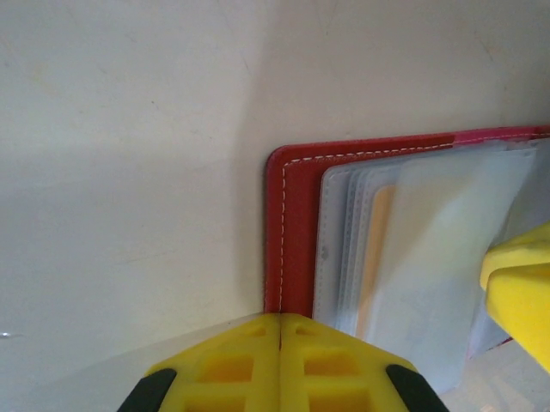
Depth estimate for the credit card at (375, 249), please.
9.0 centimeters.
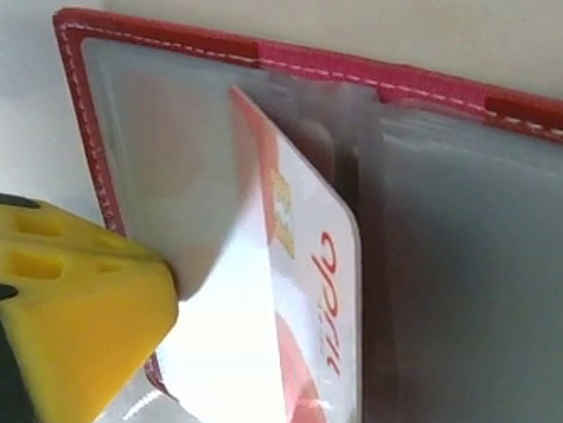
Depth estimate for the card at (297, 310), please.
10.0 centimeters.
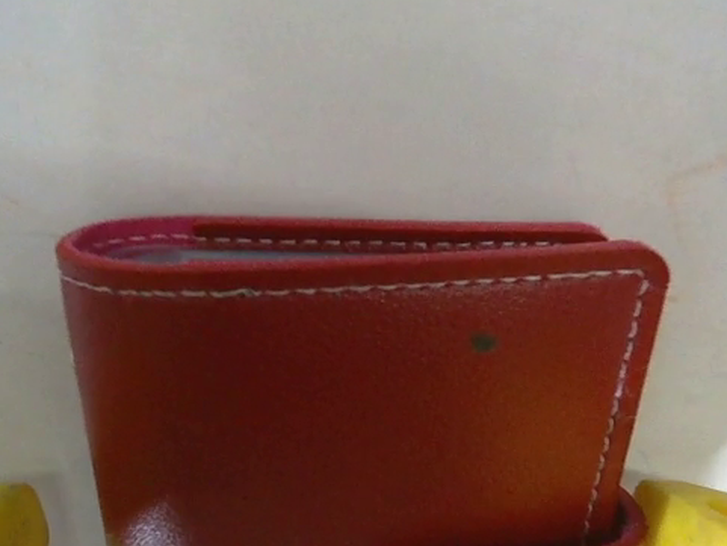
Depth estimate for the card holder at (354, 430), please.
7.1 centimeters.
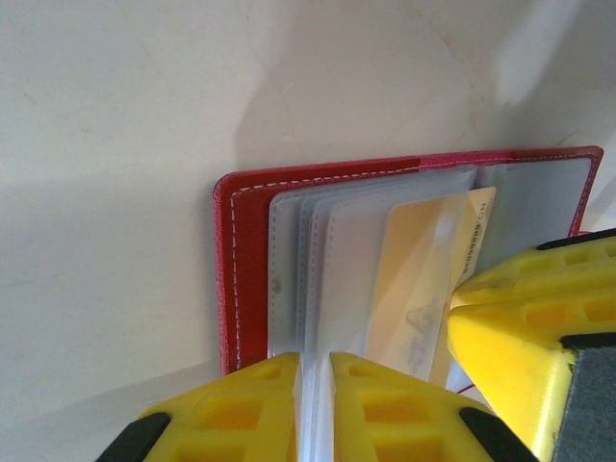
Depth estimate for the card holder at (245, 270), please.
8.4 centimeters.
